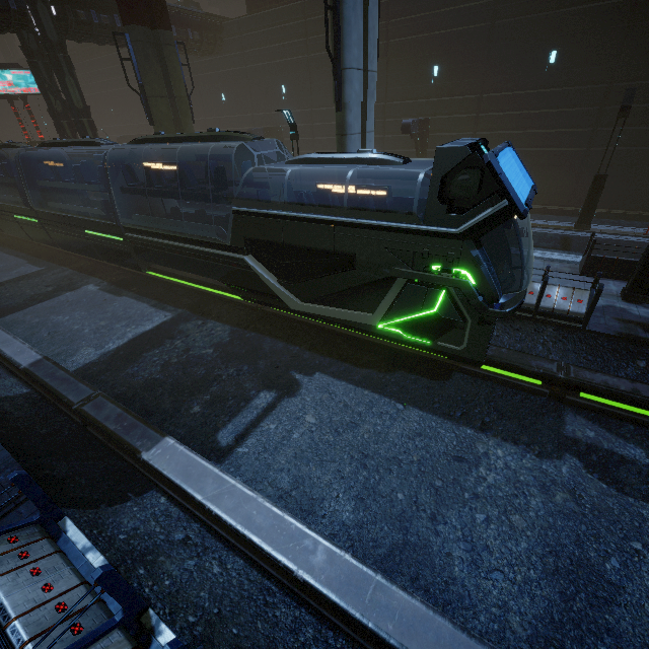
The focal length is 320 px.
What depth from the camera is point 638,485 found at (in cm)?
635

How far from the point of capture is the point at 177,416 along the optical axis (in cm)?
854

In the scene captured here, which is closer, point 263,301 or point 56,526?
point 56,526

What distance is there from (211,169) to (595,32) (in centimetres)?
1971

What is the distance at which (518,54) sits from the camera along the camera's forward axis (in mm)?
17500

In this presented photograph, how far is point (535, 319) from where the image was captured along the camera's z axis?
375 inches

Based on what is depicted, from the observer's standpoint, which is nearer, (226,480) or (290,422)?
(226,480)

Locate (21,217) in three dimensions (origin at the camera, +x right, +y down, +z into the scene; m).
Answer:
(-17.34, -6.13, 18.59)

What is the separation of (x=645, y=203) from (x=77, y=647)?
26.6 meters

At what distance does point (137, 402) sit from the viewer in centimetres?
907

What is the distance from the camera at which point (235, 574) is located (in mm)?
5367

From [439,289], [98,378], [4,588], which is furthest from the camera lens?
[98,378]

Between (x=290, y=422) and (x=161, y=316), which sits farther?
(x=161, y=316)

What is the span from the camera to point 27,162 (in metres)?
16.3

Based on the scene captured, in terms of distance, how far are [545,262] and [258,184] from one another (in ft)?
37.7

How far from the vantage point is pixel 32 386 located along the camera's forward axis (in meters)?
9.60

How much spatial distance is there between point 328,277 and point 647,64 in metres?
19.9

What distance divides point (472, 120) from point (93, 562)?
82.5 feet

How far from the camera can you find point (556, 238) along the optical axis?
15.0 meters

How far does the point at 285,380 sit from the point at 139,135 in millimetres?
37394

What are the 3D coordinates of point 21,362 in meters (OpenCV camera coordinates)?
(-9.07, 1.14, 9.73)

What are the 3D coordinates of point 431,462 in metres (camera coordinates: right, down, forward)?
(2.31, 2.99, 7.00)

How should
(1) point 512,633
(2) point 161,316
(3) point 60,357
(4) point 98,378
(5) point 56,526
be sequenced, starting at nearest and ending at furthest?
(1) point 512,633 → (5) point 56,526 → (4) point 98,378 → (3) point 60,357 → (2) point 161,316
